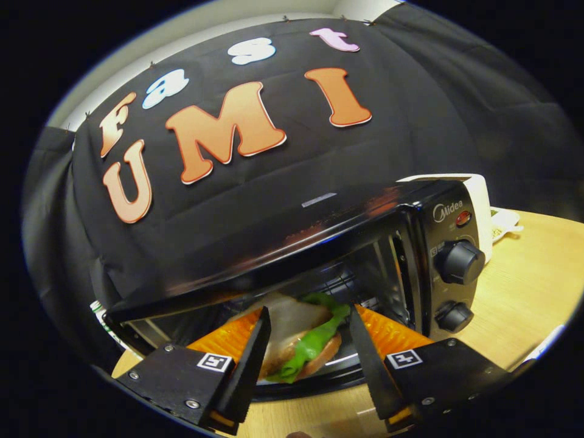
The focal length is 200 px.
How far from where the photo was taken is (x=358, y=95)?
1.697 feet

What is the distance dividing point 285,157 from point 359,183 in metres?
0.234

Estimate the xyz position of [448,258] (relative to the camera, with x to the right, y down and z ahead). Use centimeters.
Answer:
(9.3, 2.6, 8.9)

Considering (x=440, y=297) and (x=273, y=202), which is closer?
(x=440, y=297)

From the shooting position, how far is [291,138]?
1.748 ft

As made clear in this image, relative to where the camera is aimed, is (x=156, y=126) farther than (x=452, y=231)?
Yes

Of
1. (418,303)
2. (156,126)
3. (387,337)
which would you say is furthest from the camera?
(156,126)

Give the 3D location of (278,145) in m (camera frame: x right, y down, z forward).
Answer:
(-0.042, -0.240, 0.535)

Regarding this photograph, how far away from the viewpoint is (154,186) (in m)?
0.534

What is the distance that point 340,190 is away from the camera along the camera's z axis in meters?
0.561

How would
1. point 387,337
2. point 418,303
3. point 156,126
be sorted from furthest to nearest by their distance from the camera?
point 156,126 > point 418,303 > point 387,337

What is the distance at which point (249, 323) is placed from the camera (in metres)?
0.114

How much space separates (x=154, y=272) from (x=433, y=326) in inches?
31.32

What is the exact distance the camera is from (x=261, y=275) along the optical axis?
0.090m

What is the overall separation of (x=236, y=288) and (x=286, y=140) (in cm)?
53.4

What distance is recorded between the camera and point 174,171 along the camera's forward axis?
53.0 centimetres

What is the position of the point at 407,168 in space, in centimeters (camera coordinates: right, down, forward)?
(37.8, -19.8, 56.0)

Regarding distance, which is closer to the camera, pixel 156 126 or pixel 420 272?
pixel 420 272

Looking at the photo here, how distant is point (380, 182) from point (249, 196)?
0.397 meters

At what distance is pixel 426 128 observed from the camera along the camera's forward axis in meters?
0.539

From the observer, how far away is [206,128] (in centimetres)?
51.3

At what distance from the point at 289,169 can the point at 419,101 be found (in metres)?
0.615

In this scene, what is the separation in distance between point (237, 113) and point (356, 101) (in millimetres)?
380
